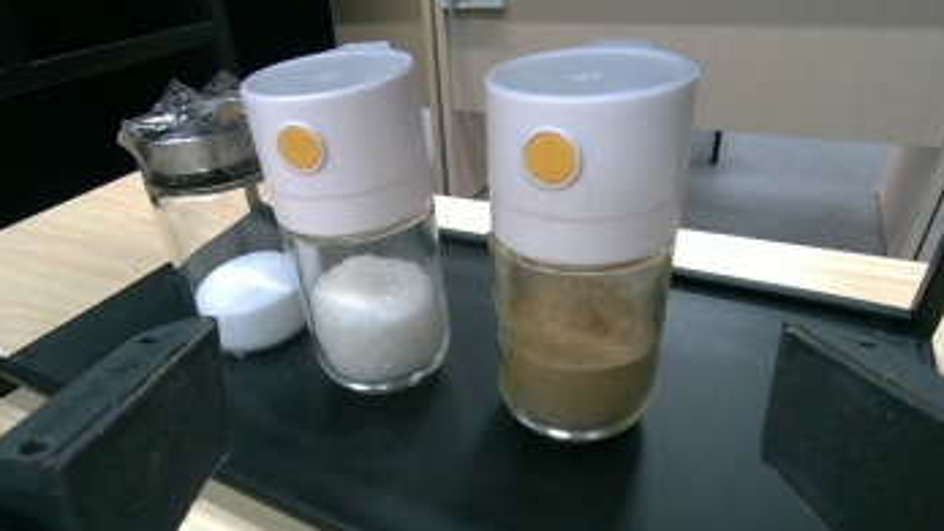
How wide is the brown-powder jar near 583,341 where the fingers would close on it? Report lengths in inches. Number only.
2.1
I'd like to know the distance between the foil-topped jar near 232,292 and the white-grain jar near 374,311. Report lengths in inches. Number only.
3.2
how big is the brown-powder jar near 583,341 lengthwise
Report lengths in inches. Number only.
5.3
